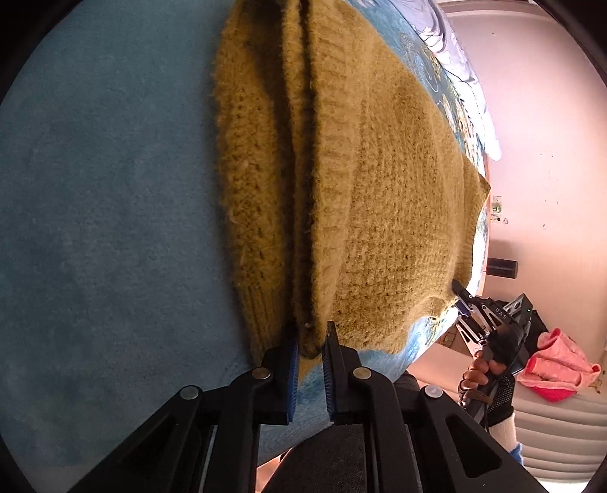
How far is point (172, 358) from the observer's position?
0.295 ft

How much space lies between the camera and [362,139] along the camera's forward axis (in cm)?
12.6

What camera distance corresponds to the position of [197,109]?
0.077 meters

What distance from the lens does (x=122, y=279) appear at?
0.072 metres

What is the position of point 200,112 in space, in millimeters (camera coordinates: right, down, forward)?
(-47, -67, 78)

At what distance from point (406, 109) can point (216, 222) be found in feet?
0.587

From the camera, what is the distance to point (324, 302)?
0.117 m

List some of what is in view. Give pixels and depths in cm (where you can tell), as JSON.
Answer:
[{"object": "teal blanket", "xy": [95, 190]}, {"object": "pink cloth", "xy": [558, 360]}, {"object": "mustard-yellow knit sweater", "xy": [379, 190], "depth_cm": 14.1}, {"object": "pink wall", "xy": [550, 114]}]

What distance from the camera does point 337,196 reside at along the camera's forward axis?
114 mm

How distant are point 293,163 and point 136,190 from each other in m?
0.072

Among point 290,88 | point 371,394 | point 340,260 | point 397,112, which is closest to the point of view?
point 371,394

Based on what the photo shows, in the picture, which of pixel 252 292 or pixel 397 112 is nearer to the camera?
pixel 252 292

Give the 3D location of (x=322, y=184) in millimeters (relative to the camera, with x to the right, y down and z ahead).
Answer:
(7, -39, 106)

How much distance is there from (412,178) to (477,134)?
2.610 ft

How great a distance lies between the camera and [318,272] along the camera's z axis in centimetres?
11.2

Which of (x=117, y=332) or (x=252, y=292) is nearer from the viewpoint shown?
(x=117, y=332)

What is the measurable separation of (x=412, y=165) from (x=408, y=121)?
4.1cm

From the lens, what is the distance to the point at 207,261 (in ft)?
0.314
